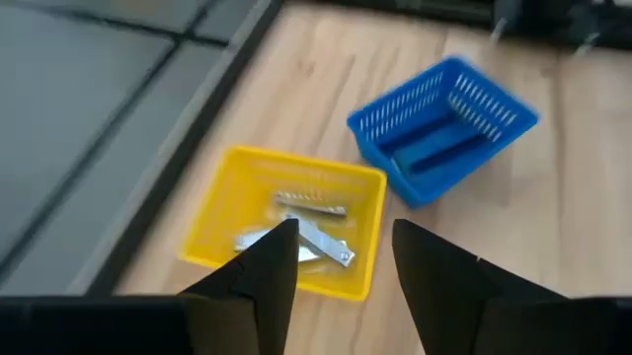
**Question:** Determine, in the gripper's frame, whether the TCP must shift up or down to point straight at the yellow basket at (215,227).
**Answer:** Down

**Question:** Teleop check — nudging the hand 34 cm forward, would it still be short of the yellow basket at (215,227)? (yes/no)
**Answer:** No

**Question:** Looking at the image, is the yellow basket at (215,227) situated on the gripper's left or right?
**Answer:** Left

